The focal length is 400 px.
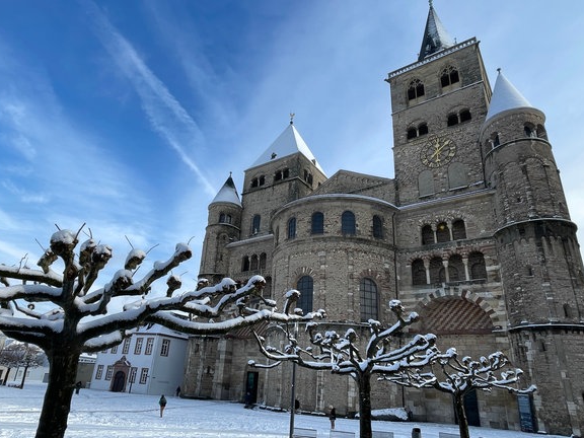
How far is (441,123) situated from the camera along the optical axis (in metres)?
32.5

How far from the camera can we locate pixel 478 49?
34.5m

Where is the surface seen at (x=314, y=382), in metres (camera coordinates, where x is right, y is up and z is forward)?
(1.29, -9.65, 23.69)

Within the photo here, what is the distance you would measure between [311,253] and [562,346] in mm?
13989

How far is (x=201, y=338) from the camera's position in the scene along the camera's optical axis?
3341 centimetres

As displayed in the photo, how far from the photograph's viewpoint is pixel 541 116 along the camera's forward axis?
2650 centimetres

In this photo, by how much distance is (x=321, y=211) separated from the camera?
1107 inches

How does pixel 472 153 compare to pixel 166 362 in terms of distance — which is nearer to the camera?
pixel 472 153

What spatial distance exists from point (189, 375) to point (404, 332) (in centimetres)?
1838

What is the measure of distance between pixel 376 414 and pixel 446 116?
22.7 meters

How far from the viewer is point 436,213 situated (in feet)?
91.2

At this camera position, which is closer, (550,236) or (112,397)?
(550,236)

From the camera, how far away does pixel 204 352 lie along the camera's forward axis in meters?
33.1

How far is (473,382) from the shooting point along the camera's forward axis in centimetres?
1625

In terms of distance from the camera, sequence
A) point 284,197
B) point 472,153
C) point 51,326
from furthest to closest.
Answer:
1. point 284,197
2. point 472,153
3. point 51,326

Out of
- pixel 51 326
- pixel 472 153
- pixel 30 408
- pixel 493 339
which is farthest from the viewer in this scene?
pixel 472 153

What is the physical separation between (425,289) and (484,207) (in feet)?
21.0

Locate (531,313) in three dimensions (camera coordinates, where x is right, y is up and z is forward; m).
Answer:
(12.22, -4.87, 21.41)

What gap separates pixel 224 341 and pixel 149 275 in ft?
88.0

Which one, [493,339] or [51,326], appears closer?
[51,326]

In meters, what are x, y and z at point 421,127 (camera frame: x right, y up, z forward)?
(10.51, 7.51, 33.64)

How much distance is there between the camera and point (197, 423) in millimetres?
17600

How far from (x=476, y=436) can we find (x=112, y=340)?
16.9m
